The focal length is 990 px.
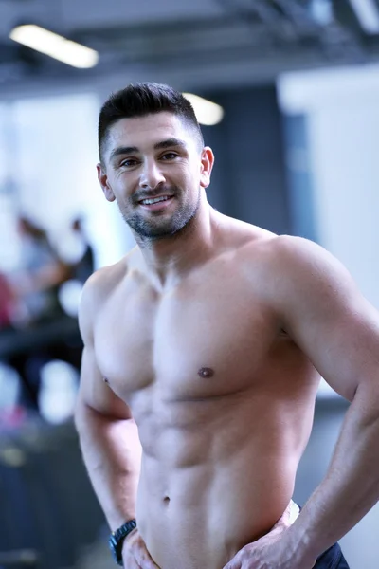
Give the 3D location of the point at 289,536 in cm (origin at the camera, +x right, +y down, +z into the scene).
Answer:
(17, 43, 170)

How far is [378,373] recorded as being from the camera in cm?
162

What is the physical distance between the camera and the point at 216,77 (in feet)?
32.4

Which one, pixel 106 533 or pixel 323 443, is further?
pixel 323 443

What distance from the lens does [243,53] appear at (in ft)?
30.8

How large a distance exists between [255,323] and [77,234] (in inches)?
226

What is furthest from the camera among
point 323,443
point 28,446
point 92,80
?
point 92,80

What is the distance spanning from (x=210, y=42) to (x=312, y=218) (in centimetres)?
228

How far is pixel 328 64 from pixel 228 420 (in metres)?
7.74

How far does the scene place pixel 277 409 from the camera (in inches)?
71.4

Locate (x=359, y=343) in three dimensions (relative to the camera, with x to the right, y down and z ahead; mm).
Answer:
(277, 96, 1620)

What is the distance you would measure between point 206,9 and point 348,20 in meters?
1.26

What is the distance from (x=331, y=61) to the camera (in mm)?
9047

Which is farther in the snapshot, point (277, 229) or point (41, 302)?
point (277, 229)

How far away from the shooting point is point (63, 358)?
775 cm

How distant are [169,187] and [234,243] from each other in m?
0.18

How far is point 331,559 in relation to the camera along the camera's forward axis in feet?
5.94

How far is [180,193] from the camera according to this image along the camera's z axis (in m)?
1.80

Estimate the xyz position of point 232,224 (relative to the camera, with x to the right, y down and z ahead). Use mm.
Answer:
(84, -117, 1936)

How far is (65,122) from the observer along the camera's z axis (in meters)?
10.5

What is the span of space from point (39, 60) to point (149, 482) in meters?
7.39

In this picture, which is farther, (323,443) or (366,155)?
(366,155)

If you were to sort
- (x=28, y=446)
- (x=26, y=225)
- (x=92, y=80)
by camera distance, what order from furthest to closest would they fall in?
1. (x=92, y=80)
2. (x=26, y=225)
3. (x=28, y=446)
